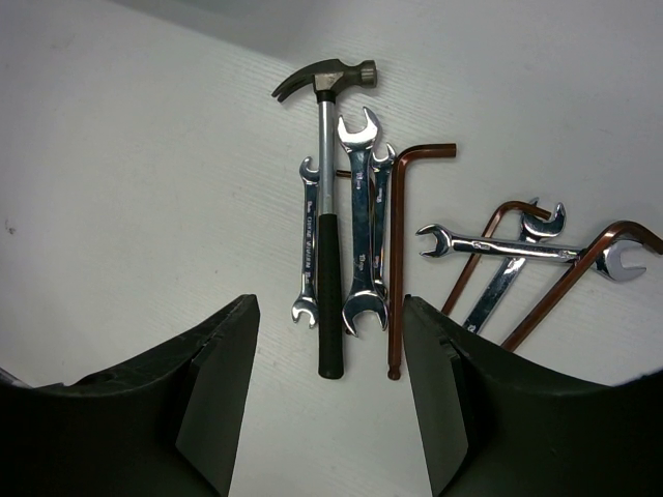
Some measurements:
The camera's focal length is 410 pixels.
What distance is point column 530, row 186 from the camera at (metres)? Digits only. 0.28
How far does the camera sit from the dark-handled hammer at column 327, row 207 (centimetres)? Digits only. 31
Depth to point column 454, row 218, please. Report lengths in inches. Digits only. 12
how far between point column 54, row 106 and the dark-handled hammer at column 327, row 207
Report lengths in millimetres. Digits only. 293
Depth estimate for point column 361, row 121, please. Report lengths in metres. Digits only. 0.31
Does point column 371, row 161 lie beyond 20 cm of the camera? Yep
